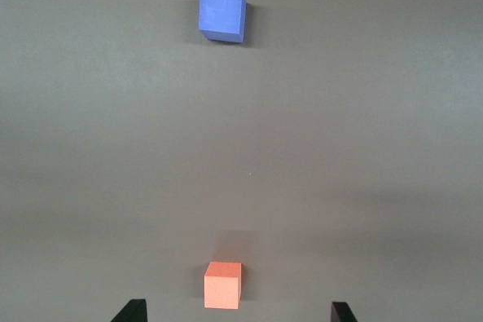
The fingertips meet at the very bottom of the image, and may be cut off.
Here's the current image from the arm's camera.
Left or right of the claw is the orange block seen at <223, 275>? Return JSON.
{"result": "left"}
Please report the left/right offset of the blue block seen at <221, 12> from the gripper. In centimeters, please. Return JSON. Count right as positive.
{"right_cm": -4.4}
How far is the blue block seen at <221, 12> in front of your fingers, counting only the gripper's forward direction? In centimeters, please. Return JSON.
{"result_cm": 31.3}
